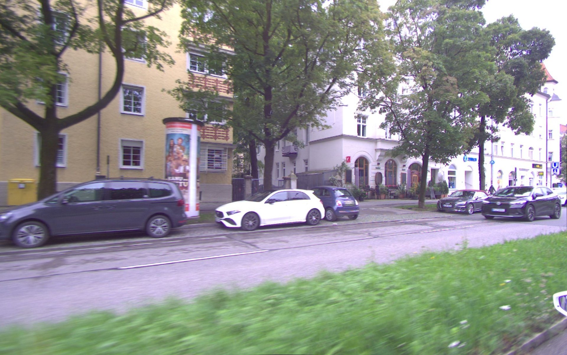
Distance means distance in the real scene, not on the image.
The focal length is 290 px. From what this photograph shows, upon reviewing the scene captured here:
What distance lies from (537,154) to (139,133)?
57.7 meters

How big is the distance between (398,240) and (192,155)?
813 cm

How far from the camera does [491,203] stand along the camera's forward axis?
14.1m

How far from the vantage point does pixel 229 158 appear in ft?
65.6

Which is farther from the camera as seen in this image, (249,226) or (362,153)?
(362,153)

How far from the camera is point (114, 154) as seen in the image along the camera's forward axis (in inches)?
650

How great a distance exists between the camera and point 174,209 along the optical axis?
8904 mm

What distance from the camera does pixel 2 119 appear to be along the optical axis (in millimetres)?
14054

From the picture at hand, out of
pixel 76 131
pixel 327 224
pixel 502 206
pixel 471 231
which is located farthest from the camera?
pixel 76 131

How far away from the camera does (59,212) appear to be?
7.43 meters

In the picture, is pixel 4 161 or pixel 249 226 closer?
pixel 249 226

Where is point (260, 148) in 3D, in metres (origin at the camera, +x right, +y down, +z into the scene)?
(-3.69, -4.34, 41.65)

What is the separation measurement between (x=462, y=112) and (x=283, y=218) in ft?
41.1

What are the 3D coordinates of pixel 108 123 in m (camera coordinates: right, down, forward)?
(-9.96, -3.04, 16.33)

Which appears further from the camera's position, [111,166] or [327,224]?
[111,166]

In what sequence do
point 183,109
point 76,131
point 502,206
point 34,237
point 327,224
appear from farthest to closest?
point 183,109 > point 76,131 > point 502,206 > point 327,224 > point 34,237

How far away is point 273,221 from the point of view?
10778 millimetres

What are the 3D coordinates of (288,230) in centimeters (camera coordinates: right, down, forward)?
(8, 180, 1072)

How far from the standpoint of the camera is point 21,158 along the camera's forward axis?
14.4 metres

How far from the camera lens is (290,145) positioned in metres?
32.8

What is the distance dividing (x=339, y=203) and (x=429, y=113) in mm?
7833

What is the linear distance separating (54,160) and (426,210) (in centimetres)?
1814

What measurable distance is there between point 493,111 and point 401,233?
16.5 m
